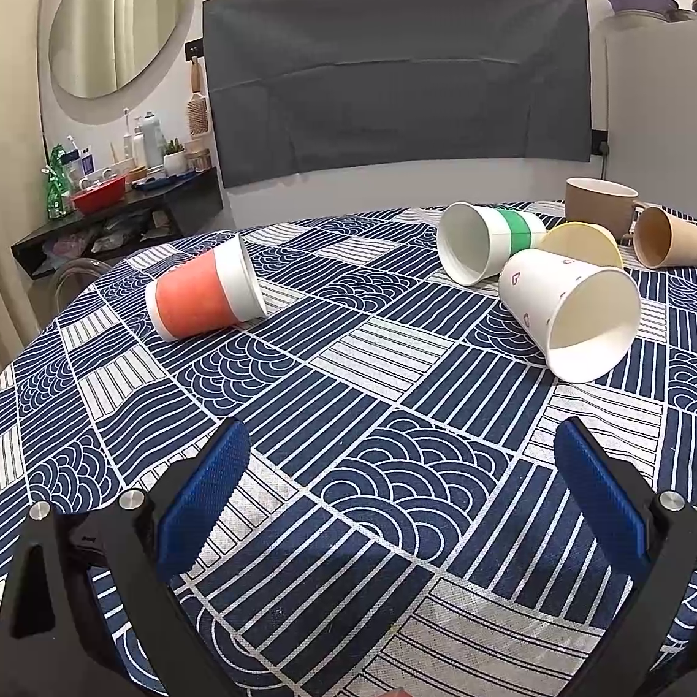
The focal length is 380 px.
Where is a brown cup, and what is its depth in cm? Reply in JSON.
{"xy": [671, 247], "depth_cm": 32.4}
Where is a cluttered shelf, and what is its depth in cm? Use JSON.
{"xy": [113, 204], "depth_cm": 75.1}
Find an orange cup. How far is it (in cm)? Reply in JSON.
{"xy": [205, 296], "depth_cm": 26.0}
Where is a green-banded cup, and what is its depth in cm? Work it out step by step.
Position in the image: (487, 250)
Edge pixels: (485, 279), (495, 206)
Size in the image = √((495 − 485)² + (279 − 206)²) = 74 px
True size ≈ 6.6 cm
Depth = focal length × true size / size in the image = 380 × 6.6 / 74 = 33.9 cm
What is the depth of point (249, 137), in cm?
95.0
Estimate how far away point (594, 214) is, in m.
0.411
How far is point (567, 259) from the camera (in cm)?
22.5
